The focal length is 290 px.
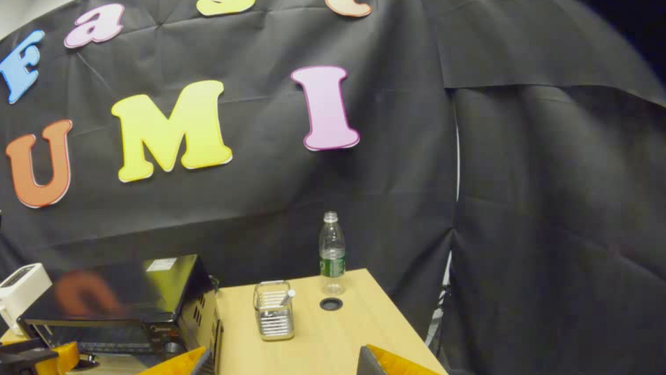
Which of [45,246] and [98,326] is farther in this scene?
[45,246]

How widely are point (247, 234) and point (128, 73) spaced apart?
0.70 metres

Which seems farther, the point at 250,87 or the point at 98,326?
the point at 250,87

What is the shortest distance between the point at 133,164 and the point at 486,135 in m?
1.07

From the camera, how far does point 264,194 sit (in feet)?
2.62

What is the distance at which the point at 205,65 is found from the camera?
72.0cm

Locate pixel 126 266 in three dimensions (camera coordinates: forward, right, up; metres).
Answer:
(0.432, -0.409, -0.161)

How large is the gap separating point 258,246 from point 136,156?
0.49 metres

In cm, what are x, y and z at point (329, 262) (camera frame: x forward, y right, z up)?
(64.0, -0.6, -19.6)

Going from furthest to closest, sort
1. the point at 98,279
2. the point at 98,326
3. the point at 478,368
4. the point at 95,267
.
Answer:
the point at 478,368
the point at 95,267
the point at 98,279
the point at 98,326

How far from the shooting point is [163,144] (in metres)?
0.72

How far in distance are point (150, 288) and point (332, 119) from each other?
68.3 cm

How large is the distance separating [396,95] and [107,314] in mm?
966

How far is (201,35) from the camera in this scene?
69.5cm

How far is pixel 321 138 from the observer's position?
82.1 cm

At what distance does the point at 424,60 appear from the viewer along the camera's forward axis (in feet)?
2.87

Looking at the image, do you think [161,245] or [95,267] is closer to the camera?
[95,267]

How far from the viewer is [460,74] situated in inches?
32.54

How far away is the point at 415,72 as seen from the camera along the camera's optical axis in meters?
0.87

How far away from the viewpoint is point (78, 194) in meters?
0.61

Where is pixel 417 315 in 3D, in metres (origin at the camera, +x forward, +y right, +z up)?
(1.009, 0.365, -0.560)

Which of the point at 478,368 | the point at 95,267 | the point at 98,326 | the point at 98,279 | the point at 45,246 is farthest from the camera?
the point at 478,368

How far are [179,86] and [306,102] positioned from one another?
1.241ft
